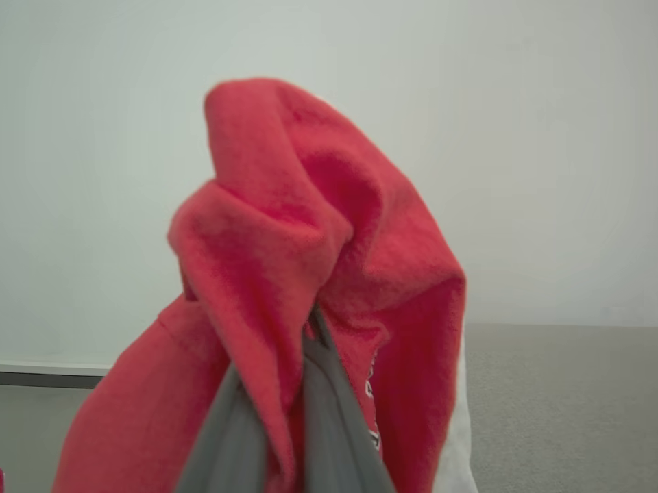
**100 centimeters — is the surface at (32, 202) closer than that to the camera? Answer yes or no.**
yes

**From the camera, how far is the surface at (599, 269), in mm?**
902 millimeters

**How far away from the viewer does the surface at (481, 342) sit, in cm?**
49.7 centimeters

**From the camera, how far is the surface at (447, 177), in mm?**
756 millimeters

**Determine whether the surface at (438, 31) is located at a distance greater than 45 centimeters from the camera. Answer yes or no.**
yes

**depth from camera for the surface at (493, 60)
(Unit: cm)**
70.9 centimeters

